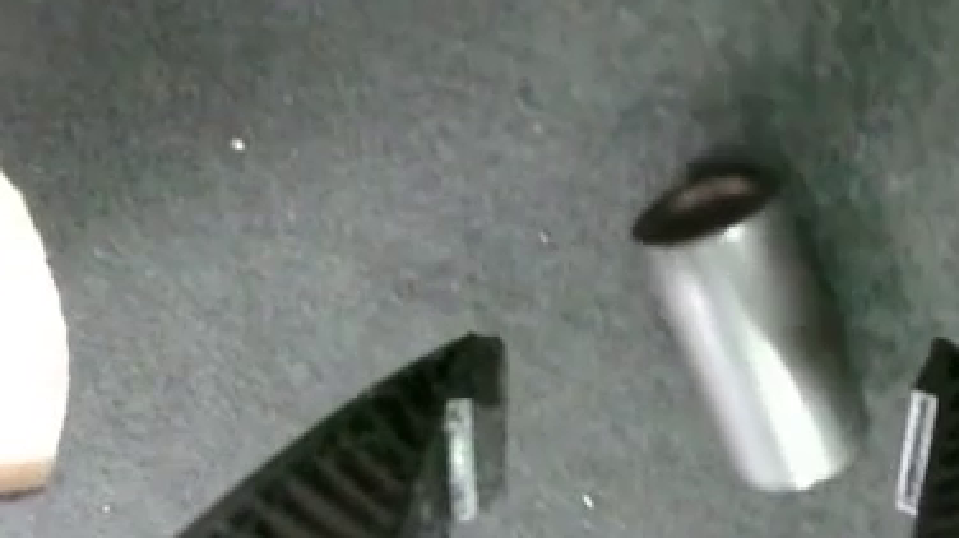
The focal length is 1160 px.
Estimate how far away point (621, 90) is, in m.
0.149
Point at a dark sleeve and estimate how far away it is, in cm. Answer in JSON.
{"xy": [746, 327], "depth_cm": 15.4}
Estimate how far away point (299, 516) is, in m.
0.101
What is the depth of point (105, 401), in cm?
21.0
